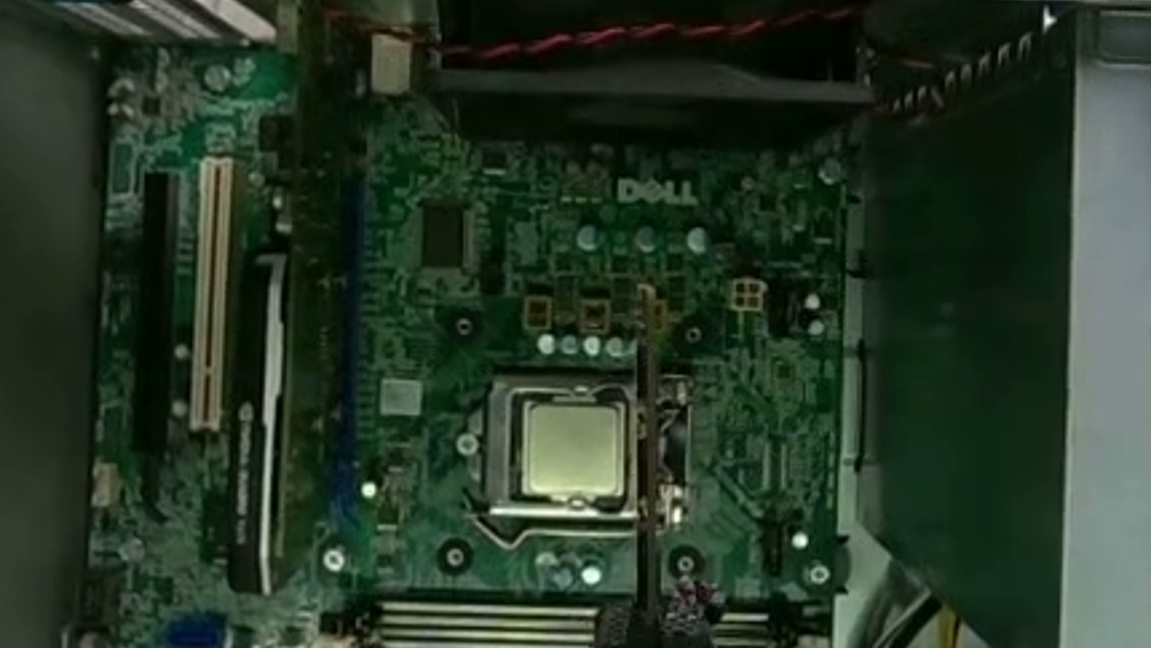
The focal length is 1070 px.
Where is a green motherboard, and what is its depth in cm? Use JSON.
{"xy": [443, 282], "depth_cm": 34.8}
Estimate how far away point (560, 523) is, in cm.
34.3
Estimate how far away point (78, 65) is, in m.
0.33
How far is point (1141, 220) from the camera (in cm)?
20.9
